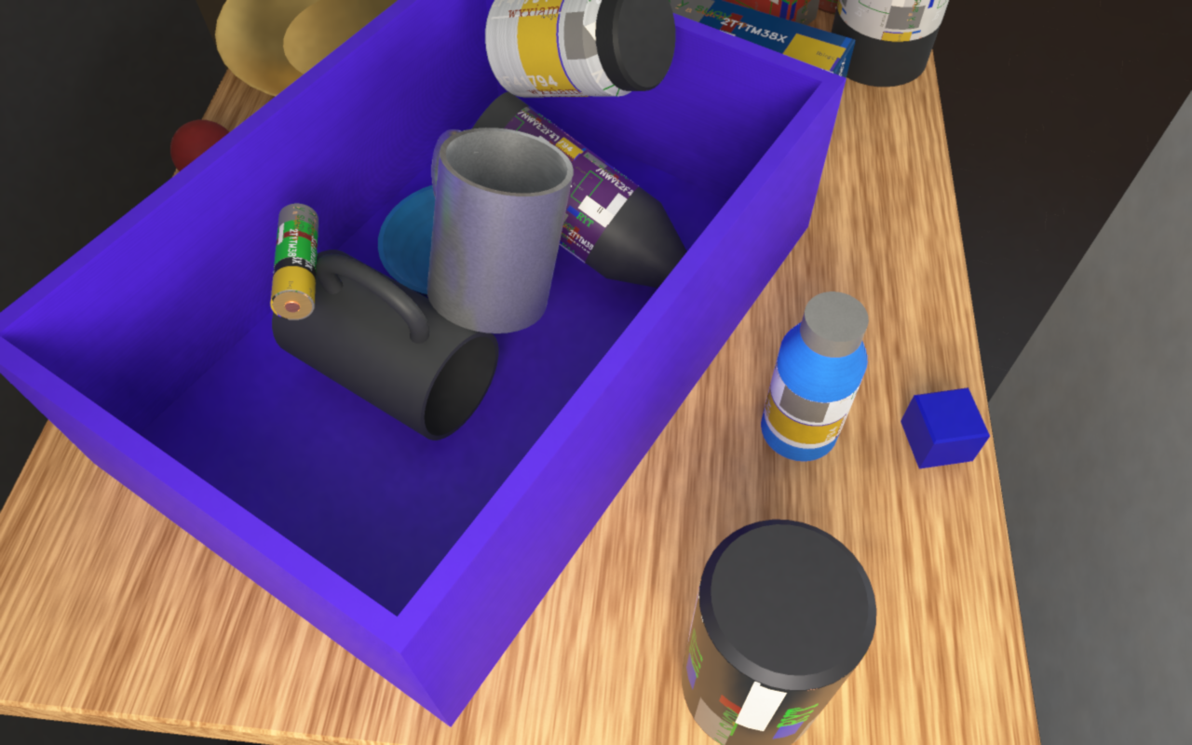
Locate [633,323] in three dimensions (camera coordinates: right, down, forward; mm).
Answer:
(17, -22, 409)

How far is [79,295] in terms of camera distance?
1.447 feet

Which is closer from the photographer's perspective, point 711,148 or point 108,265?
point 108,265

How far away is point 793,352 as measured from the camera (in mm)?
444

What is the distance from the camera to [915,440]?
1.629 ft

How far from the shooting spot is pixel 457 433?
0.514 meters

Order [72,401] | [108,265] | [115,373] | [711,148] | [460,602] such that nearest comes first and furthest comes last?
[460,602] < [72,401] < [108,265] < [115,373] < [711,148]

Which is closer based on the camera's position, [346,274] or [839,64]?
[346,274]

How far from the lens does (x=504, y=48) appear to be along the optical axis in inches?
20.14

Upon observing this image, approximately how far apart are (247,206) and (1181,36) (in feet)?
6.791

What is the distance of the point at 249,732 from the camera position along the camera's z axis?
1.414 feet

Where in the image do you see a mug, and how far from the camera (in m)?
(495, 228), 0.437 m

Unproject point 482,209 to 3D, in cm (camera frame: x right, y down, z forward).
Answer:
(-5.4, -7.8, 43.1)

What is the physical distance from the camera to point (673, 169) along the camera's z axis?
2.036 feet

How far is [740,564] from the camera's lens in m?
0.343

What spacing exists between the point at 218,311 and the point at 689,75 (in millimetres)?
315

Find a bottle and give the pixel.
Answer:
(816, 377)

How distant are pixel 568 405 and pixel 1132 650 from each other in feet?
2.734

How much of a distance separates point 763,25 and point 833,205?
0.478 feet
